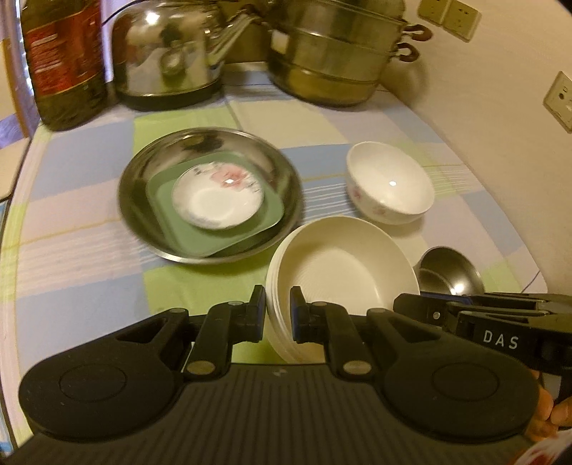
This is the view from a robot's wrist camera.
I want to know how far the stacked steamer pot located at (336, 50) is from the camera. 0.386 m.
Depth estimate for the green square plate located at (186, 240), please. 0.273 m.
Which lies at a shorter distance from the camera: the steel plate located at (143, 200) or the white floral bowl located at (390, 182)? The steel plate.
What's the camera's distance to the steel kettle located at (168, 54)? 0.339 m.
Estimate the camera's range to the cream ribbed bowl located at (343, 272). 0.203 m.
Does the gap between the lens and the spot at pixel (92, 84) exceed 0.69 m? Nope.
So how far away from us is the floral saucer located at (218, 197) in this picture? 0.314 m.
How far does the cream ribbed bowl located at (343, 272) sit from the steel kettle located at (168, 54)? 0.414 m.
